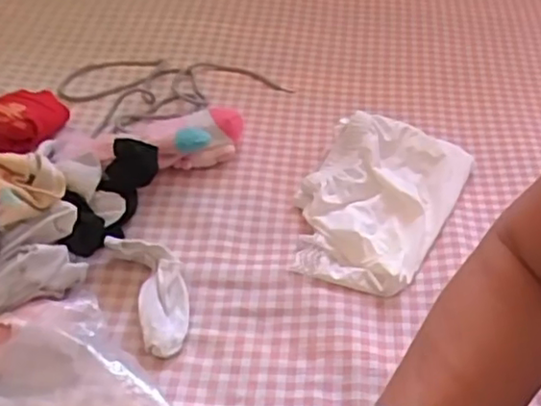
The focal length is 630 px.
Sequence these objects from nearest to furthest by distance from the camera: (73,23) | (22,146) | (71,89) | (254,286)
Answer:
(254,286) < (22,146) < (71,89) < (73,23)

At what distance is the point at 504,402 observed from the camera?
31.6 cm

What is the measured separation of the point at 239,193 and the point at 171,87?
0.660 feet

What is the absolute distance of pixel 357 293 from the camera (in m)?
0.59

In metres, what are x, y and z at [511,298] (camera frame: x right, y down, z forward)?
(0.128, 0.051, 0.319)

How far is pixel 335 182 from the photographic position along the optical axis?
657 mm

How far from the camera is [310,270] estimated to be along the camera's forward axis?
605 mm

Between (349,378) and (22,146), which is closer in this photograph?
(349,378)

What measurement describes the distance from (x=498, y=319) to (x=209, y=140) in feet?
1.38

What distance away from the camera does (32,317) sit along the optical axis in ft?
1.78

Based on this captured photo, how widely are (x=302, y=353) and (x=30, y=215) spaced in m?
0.26

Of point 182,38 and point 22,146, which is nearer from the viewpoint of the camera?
point 22,146

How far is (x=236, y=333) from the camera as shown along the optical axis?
0.58 meters

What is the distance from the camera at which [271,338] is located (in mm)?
572

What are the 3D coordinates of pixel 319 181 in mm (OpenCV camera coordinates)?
(53, -23, 660)

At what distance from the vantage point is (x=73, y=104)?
2.596 ft

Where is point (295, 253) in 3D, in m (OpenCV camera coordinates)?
(0.026, 0.050, 0.625)

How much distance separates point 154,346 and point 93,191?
7.09 inches

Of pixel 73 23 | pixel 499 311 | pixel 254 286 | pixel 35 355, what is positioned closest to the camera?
pixel 499 311

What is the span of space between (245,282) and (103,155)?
0.666 feet

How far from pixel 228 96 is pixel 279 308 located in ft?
1.20

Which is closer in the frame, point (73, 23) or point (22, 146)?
point (22, 146)

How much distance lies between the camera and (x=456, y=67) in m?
0.82
